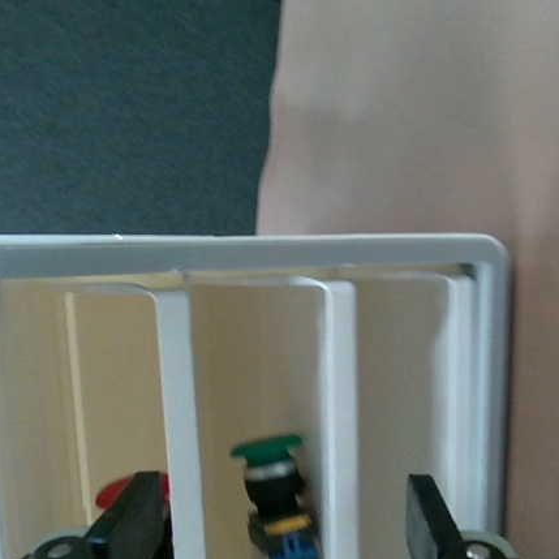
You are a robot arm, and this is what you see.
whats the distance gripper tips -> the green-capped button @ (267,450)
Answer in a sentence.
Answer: It measures 103 mm.
